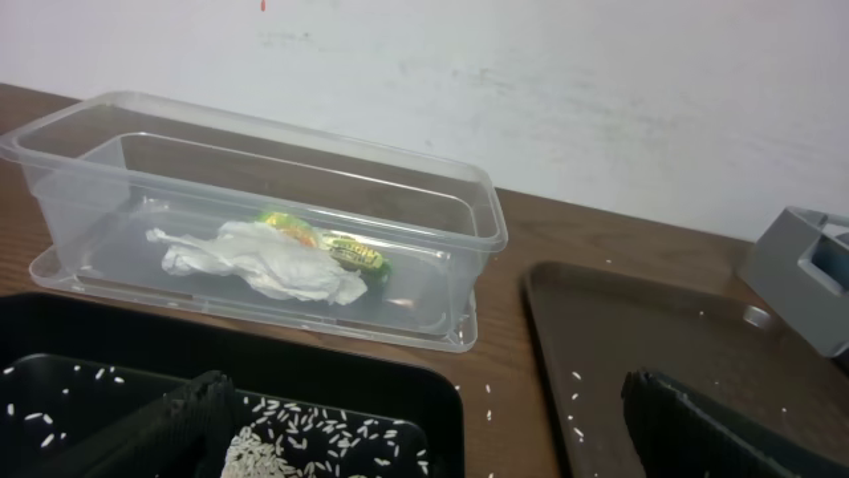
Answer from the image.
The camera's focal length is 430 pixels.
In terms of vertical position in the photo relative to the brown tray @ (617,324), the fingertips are further down.
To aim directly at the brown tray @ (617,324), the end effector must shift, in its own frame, down.
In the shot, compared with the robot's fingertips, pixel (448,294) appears higher.
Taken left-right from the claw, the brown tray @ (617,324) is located 18 cm right.
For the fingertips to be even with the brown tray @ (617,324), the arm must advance 26 cm.
